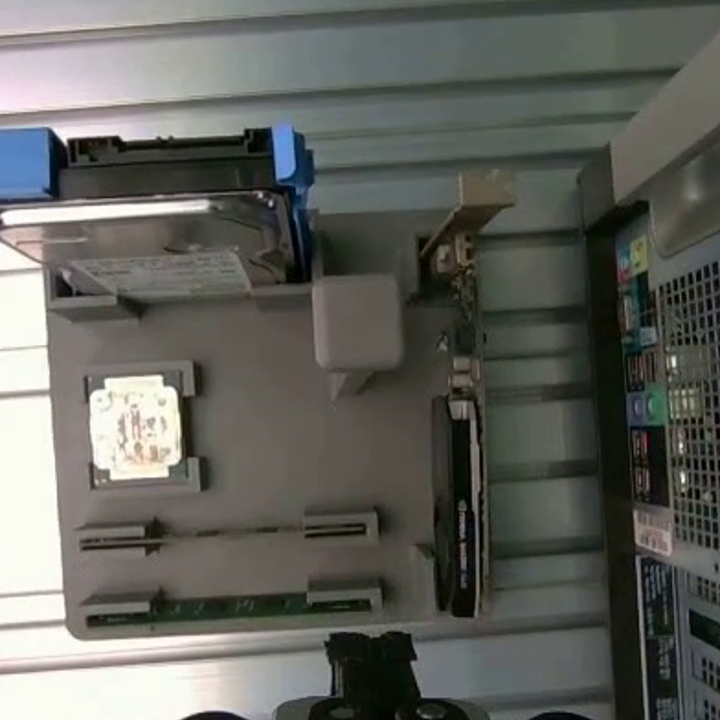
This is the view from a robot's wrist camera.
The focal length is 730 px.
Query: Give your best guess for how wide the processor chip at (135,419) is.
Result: I'd estimate 4.4 cm.
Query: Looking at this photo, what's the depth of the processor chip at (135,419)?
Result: Somewhere near 34.7 cm.
